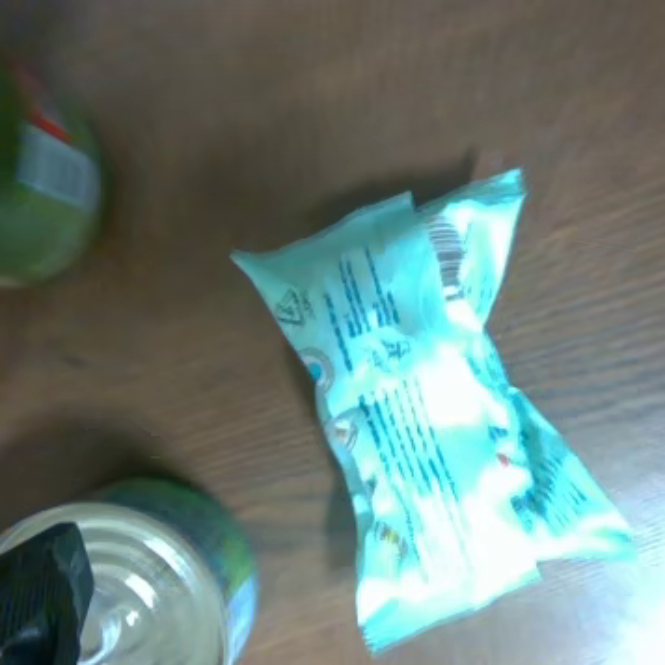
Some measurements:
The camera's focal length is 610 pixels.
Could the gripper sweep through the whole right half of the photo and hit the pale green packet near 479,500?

yes

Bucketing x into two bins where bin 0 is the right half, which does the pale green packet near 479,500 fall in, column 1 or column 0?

column 0

